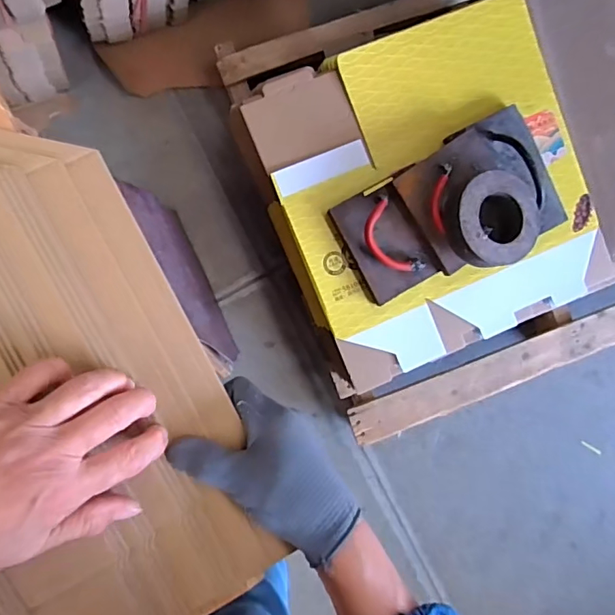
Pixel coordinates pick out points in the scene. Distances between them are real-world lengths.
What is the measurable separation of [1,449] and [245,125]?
716mm

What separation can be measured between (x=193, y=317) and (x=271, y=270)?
0.858 feet

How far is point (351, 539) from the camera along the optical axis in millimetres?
320

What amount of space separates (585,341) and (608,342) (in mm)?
60

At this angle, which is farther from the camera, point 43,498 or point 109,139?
point 109,139

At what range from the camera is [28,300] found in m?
0.307

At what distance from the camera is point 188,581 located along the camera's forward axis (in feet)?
1.115

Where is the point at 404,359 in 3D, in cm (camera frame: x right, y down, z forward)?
(18.3, 9.6, 93.2)

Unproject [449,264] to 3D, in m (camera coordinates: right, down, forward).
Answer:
(0.255, -0.080, 0.876)

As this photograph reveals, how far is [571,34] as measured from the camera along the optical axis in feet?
3.358

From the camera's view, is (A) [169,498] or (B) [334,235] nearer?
(A) [169,498]

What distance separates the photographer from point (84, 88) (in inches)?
39.95

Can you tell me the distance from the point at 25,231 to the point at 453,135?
757 mm

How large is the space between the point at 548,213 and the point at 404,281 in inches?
11.04

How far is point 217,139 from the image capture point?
3.399ft

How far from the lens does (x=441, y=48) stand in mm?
858

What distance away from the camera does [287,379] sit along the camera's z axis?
3.709 feet

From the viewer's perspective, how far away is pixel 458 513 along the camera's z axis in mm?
1243

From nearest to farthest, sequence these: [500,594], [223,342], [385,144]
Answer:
[385,144] → [223,342] → [500,594]

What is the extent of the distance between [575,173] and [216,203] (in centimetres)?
73.1

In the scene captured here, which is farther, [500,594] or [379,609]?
[500,594]

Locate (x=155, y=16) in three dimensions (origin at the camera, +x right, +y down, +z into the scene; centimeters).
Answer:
(-31.1, -59.6, 95.1)

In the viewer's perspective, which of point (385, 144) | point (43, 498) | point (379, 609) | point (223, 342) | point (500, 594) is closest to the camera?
point (43, 498)
